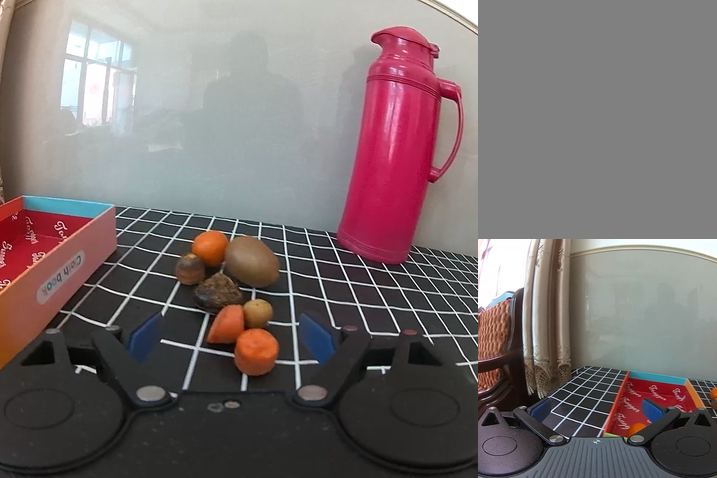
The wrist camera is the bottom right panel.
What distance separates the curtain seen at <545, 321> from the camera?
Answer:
The curtain seen at <545, 321> has a depth from the camera of 510 millimetres.
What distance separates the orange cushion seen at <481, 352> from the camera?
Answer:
The orange cushion seen at <481, 352> has a depth from the camera of 658 millimetres.
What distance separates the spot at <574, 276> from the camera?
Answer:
The spot at <574, 276> has a depth from the camera of 565 millimetres.
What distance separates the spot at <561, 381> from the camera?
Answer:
The spot at <561, 381> has a depth from the camera of 600 millimetres.
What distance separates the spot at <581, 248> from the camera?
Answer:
The spot at <581, 248> has a depth from the camera of 516 millimetres.
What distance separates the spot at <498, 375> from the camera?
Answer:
The spot at <498, 375> has a depth from the camera of 559 millimetres.
